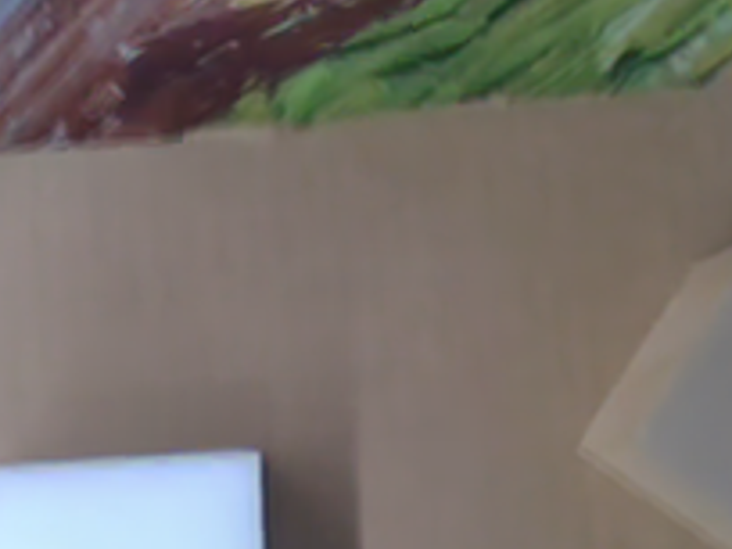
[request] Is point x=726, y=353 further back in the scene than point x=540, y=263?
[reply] no
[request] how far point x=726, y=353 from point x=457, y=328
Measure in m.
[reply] 0.081
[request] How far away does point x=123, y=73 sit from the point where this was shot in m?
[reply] 0.429
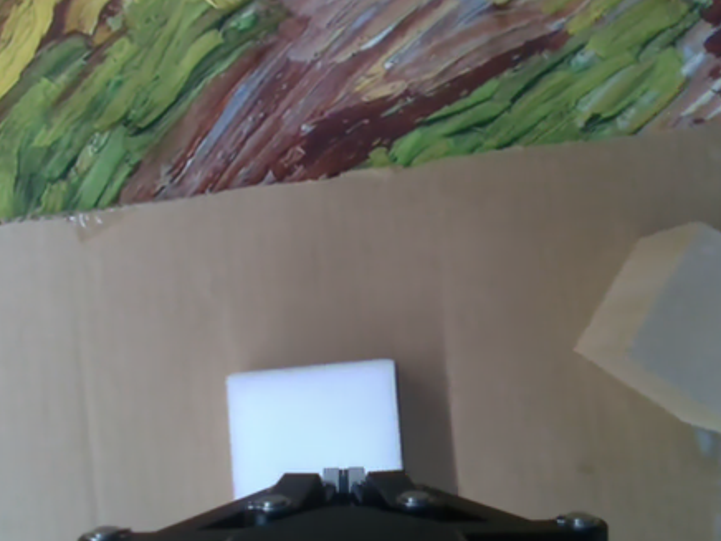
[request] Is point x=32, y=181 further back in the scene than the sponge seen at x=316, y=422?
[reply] yes
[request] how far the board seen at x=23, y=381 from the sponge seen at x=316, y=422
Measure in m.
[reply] 0.138
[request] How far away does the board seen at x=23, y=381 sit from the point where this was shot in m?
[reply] 0.334
